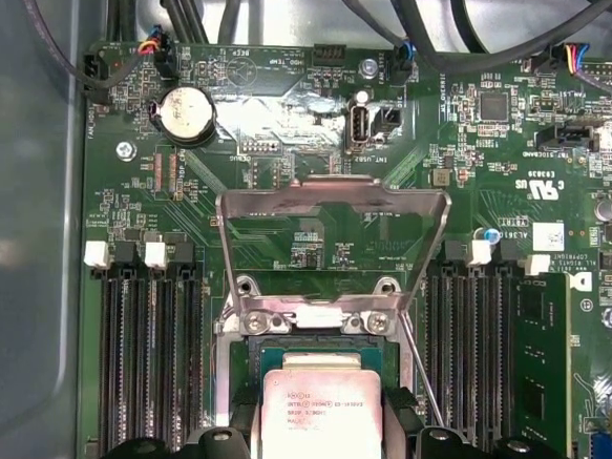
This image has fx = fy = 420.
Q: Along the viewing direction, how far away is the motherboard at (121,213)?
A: approximately 16.0 centimetres
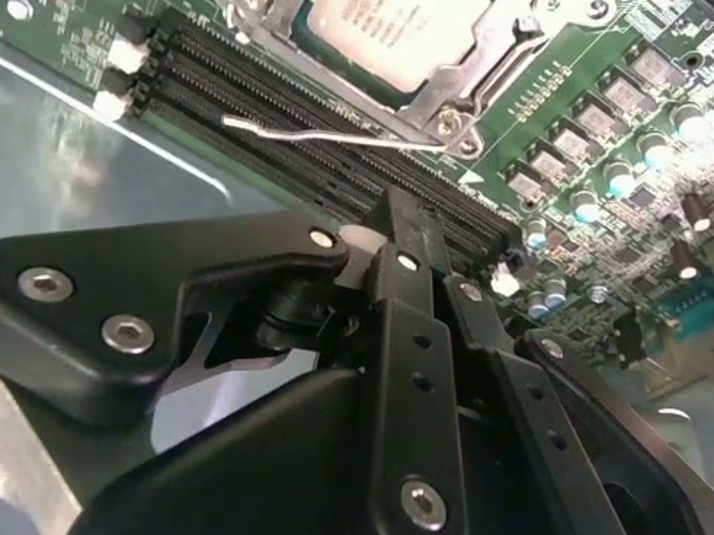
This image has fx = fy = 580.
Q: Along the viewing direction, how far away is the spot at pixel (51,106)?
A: approximately 19.4 centimetres
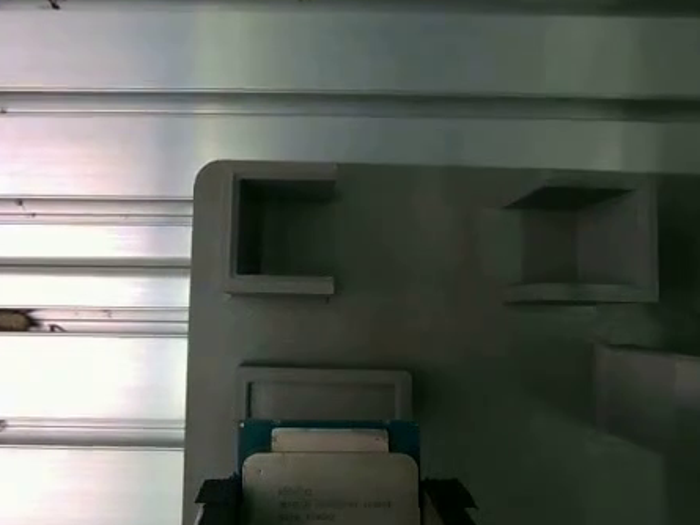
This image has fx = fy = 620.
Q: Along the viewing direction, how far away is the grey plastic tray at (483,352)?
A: approximately 22.0 centimetres
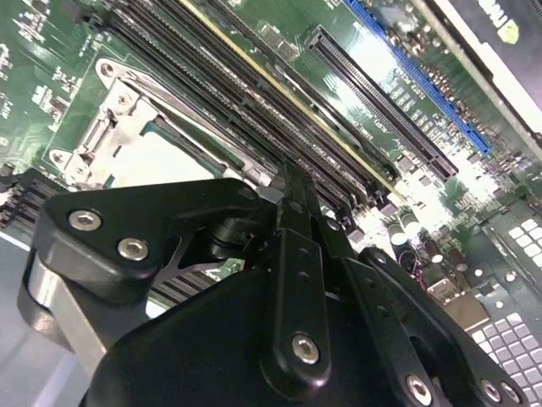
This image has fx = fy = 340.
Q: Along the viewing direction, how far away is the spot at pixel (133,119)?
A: approximately 15.1 centimetres
